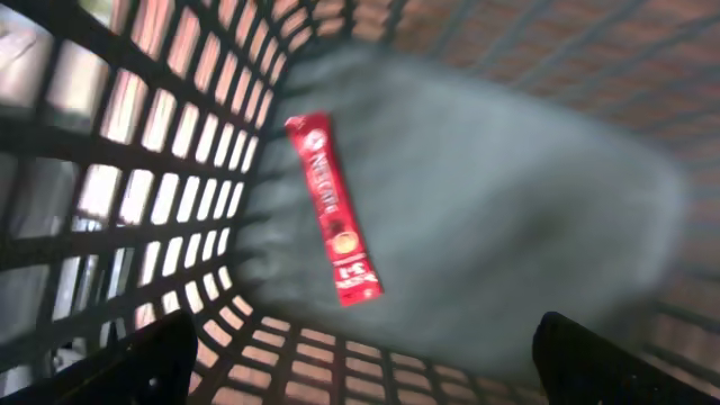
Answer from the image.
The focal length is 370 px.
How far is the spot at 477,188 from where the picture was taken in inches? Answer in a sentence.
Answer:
The distance from the camera to the spot at 477,188 is 12.0 inches.
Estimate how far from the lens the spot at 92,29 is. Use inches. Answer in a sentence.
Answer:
In camera coordinates, the spot at 92,29 has a depth of 4.4 inches.
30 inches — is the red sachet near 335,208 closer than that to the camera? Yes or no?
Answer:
Yes
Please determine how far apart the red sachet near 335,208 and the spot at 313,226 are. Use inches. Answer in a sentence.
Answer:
The red sachet near 335,208 and the spot at 313,226 are 1.0 inches apart.
